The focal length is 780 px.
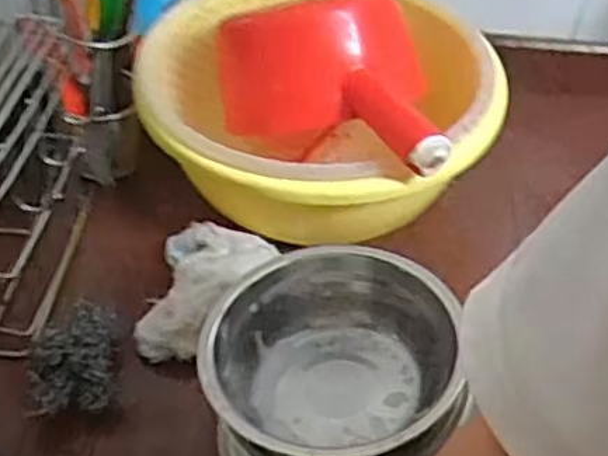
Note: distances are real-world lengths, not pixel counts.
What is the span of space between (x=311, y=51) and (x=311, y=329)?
0.748 feet

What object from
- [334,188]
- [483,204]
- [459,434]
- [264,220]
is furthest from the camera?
[483,204]

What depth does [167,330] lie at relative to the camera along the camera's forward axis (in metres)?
0.605

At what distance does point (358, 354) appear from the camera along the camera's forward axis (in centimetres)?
51.9

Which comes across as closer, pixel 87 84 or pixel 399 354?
pixel 399 354

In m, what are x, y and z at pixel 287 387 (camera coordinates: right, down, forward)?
(-0.011, 0.102, 0.503)

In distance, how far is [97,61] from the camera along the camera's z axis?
25.87 inches

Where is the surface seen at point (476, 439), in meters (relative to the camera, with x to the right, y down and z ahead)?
(0.075, 0.092, 0.337)

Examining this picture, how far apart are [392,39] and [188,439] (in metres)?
0.370

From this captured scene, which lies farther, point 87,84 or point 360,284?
point 87,84

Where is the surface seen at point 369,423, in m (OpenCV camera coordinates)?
(0.040, 0.119, 0.478)

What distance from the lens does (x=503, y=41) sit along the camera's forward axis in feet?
2.709

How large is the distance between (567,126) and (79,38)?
0.565 m

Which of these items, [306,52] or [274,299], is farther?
[306,52]

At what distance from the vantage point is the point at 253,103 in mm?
688

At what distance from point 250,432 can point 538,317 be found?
177 mm

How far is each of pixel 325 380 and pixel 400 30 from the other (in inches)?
12.99

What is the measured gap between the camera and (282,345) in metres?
0.516

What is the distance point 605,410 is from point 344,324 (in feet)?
0.821

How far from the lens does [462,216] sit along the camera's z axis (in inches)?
28.96

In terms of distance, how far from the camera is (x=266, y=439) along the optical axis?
0.415 meters

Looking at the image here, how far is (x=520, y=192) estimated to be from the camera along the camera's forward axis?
2.589 ft

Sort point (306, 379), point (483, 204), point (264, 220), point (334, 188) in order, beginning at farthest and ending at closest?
point (483, 204) > point (264, 220) > point (334, 188) > point (306, 379)
